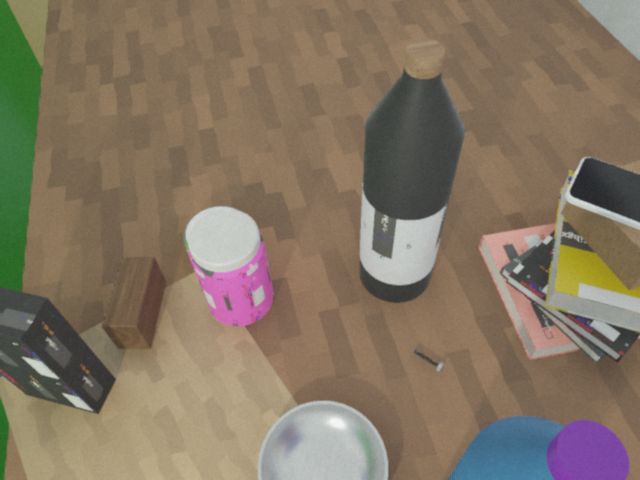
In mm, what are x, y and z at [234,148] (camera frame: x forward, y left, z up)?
(810, 128, 137)

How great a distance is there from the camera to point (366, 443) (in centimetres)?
53.3

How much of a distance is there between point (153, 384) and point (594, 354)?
18.41 inches

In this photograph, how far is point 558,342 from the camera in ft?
1.893

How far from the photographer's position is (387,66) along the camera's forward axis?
3.014 ft

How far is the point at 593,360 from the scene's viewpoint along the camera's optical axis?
0.562 metres

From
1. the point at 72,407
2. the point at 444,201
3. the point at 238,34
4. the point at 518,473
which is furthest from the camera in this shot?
the point at 238,34

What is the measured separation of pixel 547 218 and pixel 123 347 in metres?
0.551

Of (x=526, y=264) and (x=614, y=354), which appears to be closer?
(x=614, y=354)

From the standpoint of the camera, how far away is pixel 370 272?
0.617 metres

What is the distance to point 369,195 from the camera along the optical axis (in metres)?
0.524

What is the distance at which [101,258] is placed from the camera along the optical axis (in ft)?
2.283

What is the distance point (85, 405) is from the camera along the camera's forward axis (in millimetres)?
555

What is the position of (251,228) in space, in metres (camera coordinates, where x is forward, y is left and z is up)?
(0.555, 0.070, 0.012)

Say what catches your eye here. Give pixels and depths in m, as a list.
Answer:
- box (49, 354): 0.473 m
- jar (231, 266): 0.534 m

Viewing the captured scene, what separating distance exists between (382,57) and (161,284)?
1.812ft

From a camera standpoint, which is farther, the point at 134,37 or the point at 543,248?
the point at 134,37

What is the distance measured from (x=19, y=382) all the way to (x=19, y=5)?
297.6 centimetres
